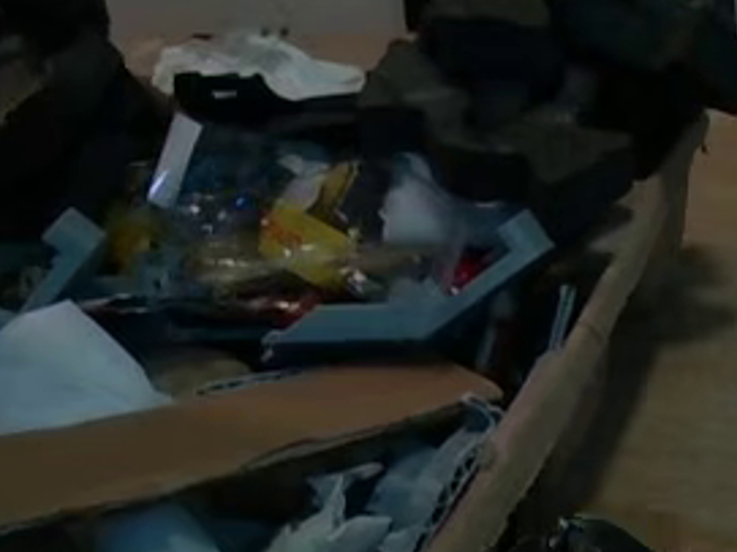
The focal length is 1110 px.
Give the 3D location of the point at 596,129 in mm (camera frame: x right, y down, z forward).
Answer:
(63, -40, 298)

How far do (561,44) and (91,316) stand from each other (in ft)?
0.462

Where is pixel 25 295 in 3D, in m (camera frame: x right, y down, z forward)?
(-0.092, 0.006, 0.302)

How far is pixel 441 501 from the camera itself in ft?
0.646

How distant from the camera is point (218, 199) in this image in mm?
307

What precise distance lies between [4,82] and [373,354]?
5.26 inches

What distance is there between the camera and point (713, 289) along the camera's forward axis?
0.349 m

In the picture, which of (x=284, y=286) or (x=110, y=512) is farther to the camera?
(x=284, y=286)

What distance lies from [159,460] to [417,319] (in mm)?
76

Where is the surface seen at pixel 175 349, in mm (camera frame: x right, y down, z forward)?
(-48, 19, 276)

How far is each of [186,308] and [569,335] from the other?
0.327 feet

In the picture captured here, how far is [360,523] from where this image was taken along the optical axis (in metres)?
0.193

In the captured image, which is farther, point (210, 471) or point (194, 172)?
point (194, 172)

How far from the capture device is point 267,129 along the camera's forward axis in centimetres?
32.5

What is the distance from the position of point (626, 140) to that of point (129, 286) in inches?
5.22

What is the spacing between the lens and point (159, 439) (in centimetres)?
20.1

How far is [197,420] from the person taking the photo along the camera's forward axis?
0.210 meters

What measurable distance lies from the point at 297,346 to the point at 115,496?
0.262 ft

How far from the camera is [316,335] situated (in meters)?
0.251

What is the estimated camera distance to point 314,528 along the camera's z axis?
0.632 feet
